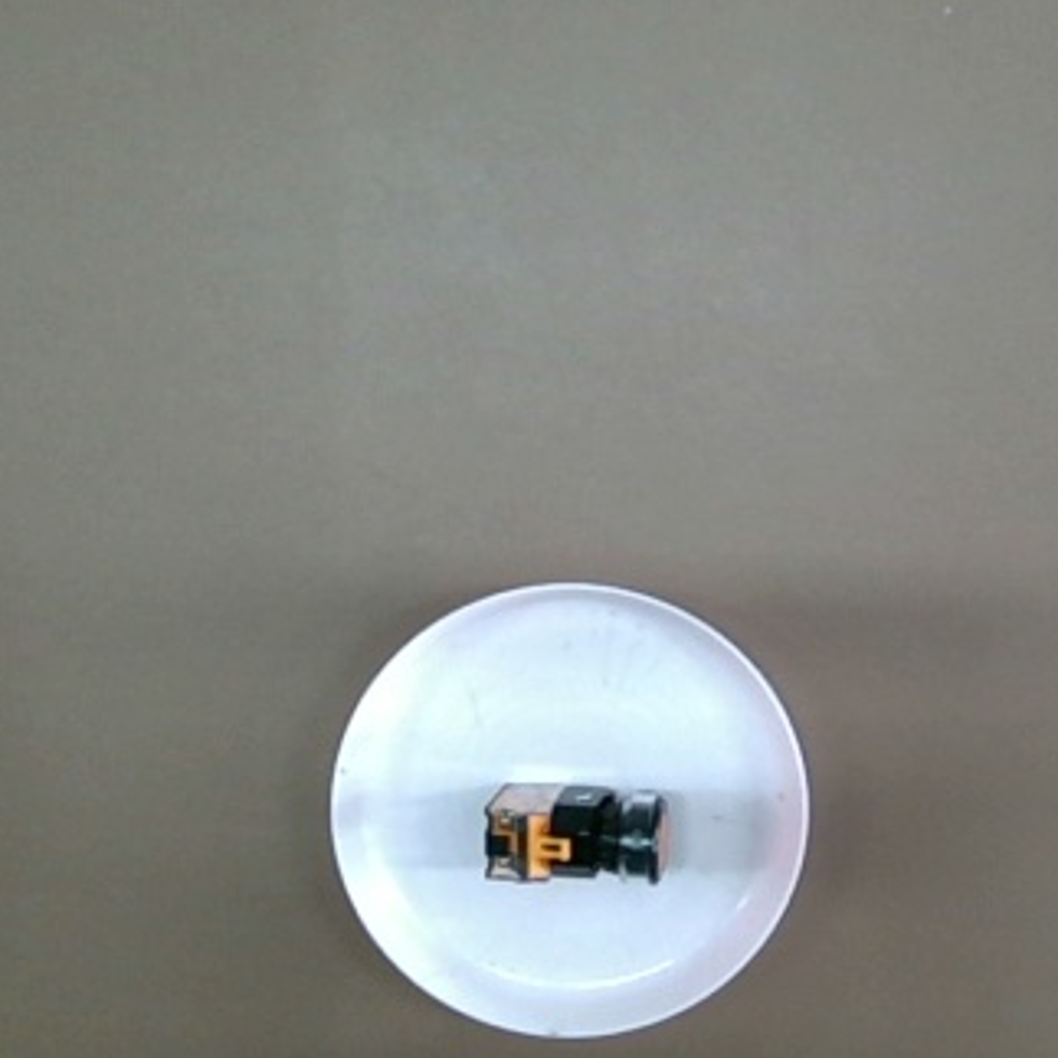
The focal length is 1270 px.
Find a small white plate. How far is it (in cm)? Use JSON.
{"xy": [597, 686], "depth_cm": 50.1}
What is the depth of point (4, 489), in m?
0.475
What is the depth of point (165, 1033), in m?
0.519
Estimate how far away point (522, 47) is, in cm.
45.7
